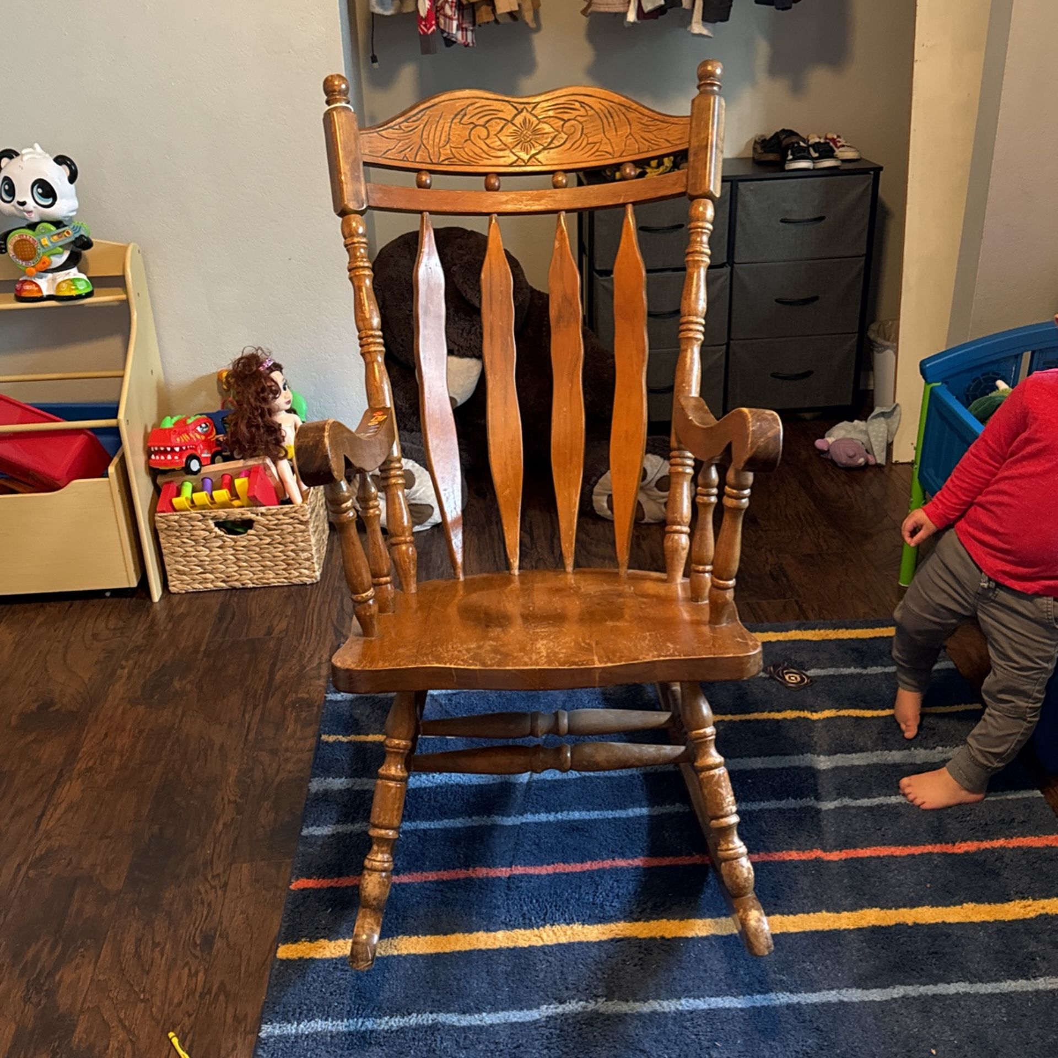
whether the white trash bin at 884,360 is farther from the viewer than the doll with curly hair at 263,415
yes

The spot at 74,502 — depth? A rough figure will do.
around 298 centimetres

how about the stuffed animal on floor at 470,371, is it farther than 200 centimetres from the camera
yes

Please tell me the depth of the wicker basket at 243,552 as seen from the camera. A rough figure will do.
around 309 centimetres

